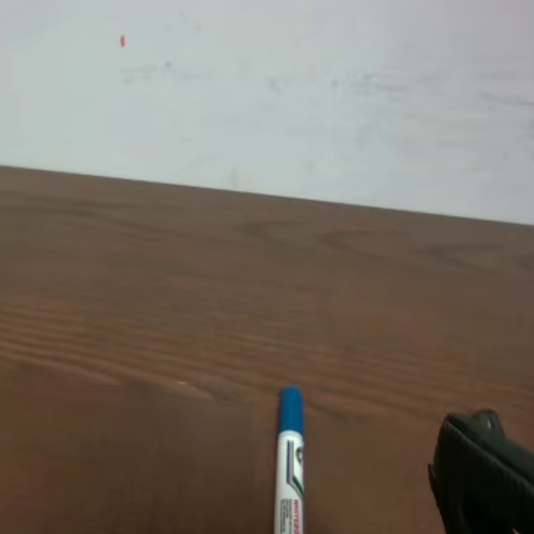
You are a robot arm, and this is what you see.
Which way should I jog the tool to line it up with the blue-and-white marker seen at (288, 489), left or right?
The answer is right.

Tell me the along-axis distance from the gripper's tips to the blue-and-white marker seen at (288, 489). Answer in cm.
10.4 centimetres forward.

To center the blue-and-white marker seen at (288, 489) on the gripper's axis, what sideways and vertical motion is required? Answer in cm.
You'd move 4.4 centimetres right and 14.2 centimetres down.

